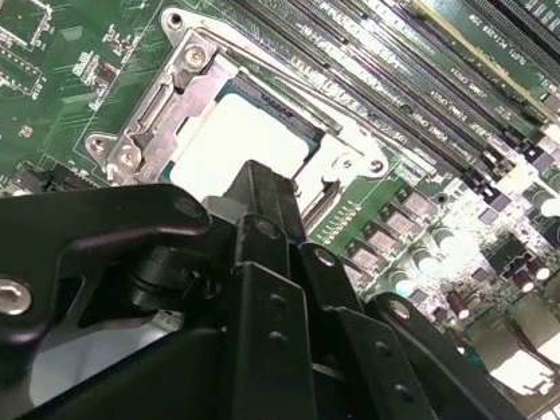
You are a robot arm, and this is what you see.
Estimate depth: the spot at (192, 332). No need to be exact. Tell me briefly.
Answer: Looks like 8 centimetres.
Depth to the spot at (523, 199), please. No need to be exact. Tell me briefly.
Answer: 23 centimetres, roughly.
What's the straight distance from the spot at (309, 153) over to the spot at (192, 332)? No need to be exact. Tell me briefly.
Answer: They're about 13 centimetres apart.
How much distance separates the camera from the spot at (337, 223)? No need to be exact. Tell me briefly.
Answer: Around 23 centimetres.
